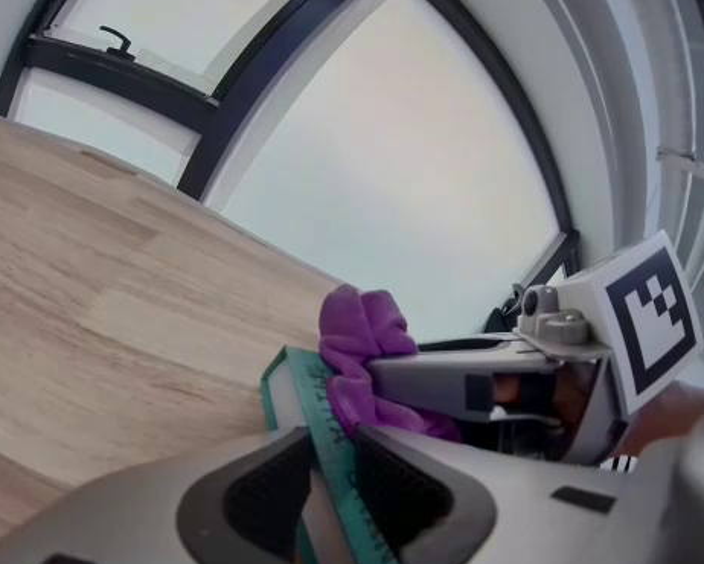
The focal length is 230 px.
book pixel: (293, 384)
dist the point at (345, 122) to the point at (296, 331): 71.1 centimetres
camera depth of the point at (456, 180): 84.0 centimetres
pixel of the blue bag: can't see any blue bag
